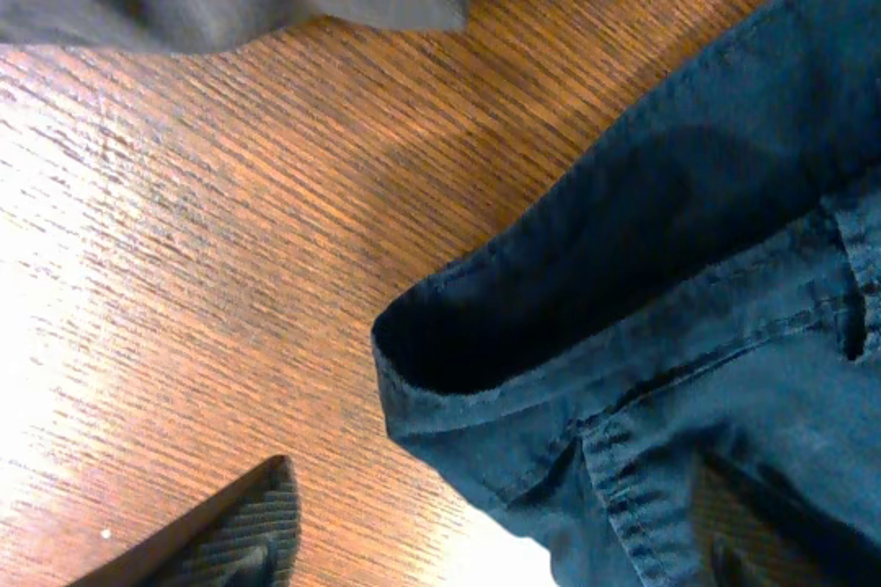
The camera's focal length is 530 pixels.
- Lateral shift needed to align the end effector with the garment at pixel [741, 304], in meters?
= right by 0.049
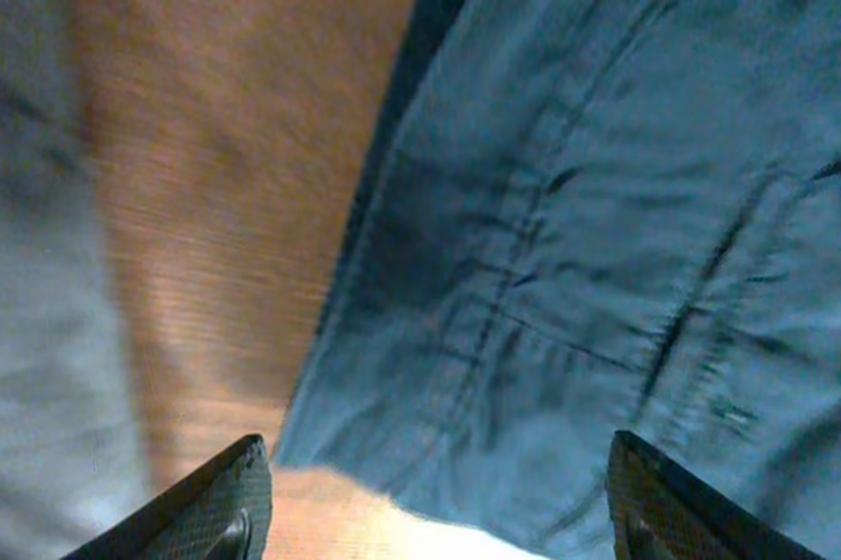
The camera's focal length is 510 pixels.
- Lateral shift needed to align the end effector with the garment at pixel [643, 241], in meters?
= right by 0.073
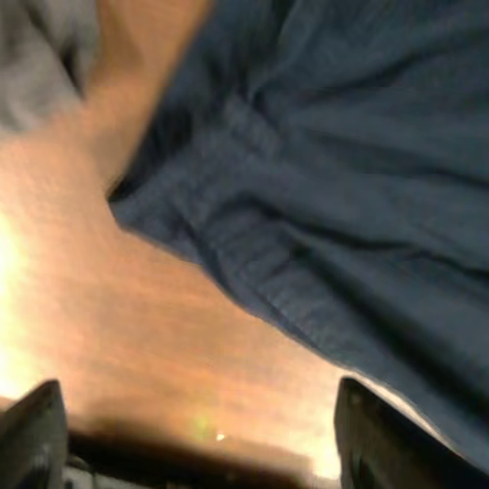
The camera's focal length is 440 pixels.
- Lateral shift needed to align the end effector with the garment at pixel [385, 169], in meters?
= right by 0.094
